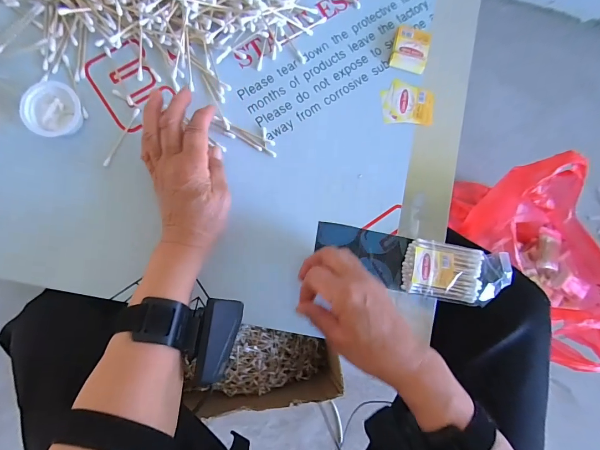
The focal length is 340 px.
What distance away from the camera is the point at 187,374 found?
71.2 centimetres

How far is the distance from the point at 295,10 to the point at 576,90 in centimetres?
99.2

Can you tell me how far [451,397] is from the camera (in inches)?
10.51

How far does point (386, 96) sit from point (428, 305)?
0.244 m

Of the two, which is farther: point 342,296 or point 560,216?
point 560,216

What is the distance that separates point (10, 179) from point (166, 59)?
0.206 metres

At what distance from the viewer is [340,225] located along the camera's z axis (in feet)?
1.247

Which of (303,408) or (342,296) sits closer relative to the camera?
(342,296)

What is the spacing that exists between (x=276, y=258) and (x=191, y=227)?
0.360ft

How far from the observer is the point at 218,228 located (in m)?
0.317

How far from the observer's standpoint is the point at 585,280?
812 millimetres

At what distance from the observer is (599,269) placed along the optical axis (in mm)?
767

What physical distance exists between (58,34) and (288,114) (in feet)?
0.846

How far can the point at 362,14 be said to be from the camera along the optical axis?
0.403m

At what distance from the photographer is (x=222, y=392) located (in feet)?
2.255

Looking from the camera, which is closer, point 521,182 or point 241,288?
point 241,288

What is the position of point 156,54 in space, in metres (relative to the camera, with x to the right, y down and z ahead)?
(-0.158, -0.187, 0.362)

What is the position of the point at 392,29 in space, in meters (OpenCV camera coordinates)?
(0.109, -0.232, 0.406)

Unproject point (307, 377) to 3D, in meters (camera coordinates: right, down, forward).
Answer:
(0.015, 0.339, 0.751)

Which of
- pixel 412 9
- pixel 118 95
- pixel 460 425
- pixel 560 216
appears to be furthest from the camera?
pixel 560 216

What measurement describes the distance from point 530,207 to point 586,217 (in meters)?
0.347

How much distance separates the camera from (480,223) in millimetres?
727

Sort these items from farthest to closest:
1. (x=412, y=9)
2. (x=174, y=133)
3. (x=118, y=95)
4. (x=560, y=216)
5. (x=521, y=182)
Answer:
1. (x=560, y=216)
2. (x=521, y=182)
3. (x=412, y=9)
4. (x=118, y=95)
5. (x=174, y=133)
